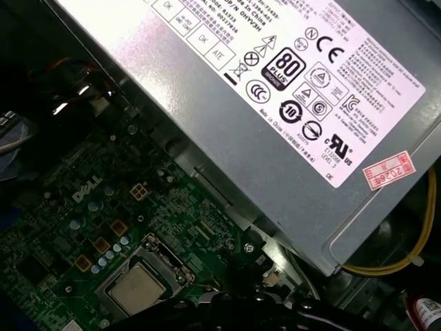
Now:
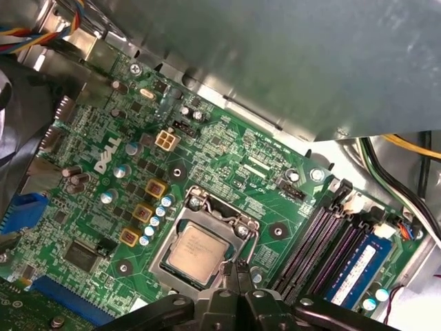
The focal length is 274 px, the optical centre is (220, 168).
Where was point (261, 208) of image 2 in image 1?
[200, 264]
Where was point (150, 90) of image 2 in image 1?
[138, 148]
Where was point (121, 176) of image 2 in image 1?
[93, 209]
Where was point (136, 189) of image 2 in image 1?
[102, 223]
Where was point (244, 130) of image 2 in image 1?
[202, 199]
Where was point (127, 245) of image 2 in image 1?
[78, 269]
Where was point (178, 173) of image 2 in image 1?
[141, 219]
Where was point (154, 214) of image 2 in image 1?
[110, 248]
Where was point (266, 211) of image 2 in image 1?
[203, 268]
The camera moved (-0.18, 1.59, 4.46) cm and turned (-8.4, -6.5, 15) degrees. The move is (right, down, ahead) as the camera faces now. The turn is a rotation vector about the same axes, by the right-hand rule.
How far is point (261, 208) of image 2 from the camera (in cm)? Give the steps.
Match in image 1: (200, 264)
Lens distortion: small
Without the rotation = (200, 264) rotated by (8.4, 6.5, -15) degrees = (250, 219)
Parallax in x = 250 - 261 = -11 px
Pixels from centre = 250 - 220 = 30 px
Depth = (focal length * move right - pixels from centre * move ahead) / parallax = (274 * (-0.18) - 30 * 4.46) / (-11) = (-49.32 - 133.8) / (-11) = -183.12 / (-11) = 16.6 cm
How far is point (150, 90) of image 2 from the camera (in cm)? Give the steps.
Match in image 1: (138, 148)
Lens distortion: small
Without the rotation = (138, 148) rotated by (8.4, 6.5, -15) degrees = (162, 126)
Parallax in y = 126 - 90 = 36 px
Pixels from centre = 126 - 168 = -42 px
Depth = (focal length * move down - pixels from centre * move ahead) / parallax = (274 * 1.59 - (-42) * 4.46) / 36 = (435.66 - (-187.32)) / 36 = 622.98 / 36 = 17.3 cm
